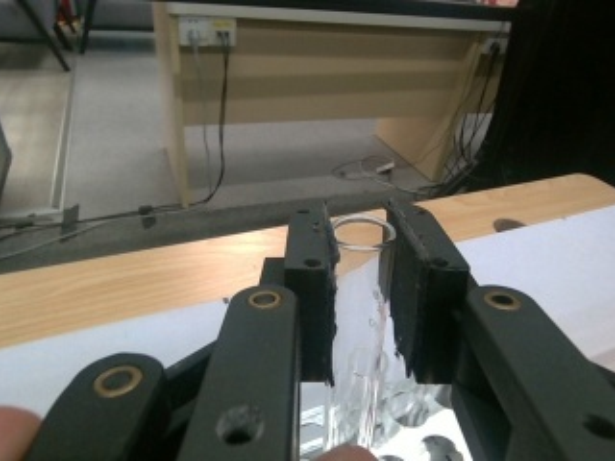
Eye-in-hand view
Operator: Range to the surface at column 314, row 81?
Robot: 1.52m
Operator: Distance of the surface at column 289, row 43 from the lens?
Robot: 1.40m
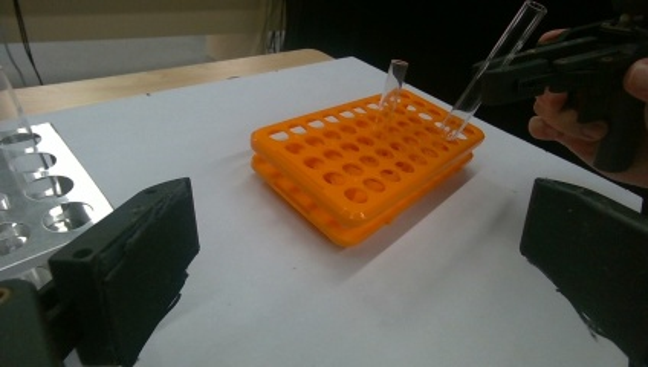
Operator: Range to the surface at column 373, row 240?
Robot: 0.28m
Operator: Distance of the surface at column 170, row 276 from the lens?
Robot: 0.07m
